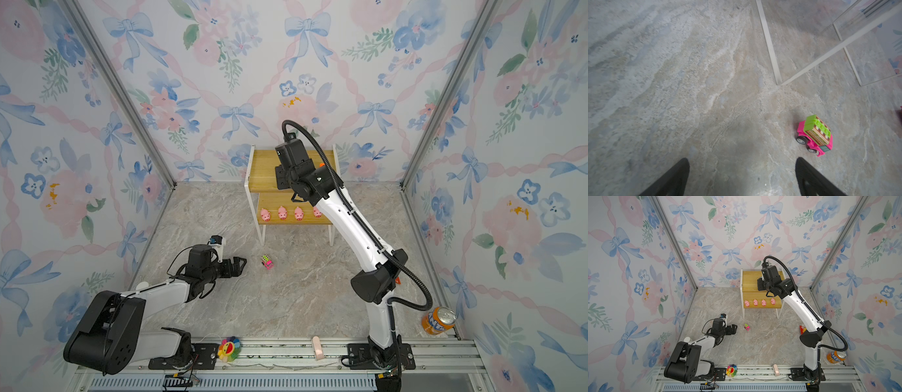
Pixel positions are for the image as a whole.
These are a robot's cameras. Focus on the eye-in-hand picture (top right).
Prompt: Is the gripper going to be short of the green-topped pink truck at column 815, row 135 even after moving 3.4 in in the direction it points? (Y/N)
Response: N.

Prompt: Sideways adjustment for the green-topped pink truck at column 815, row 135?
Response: Right: 9.3 cm.

